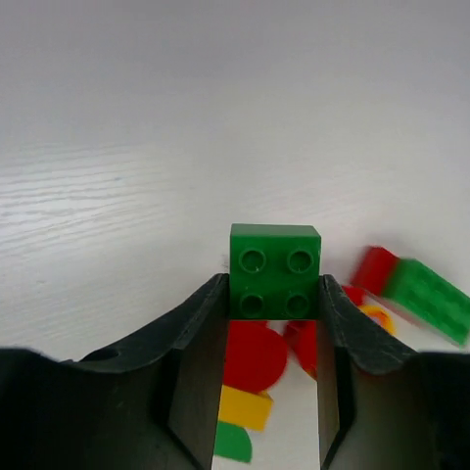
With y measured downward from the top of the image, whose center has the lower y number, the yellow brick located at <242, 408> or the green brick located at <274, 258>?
the green brick
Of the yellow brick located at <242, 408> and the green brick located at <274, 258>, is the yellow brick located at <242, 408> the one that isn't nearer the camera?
yes
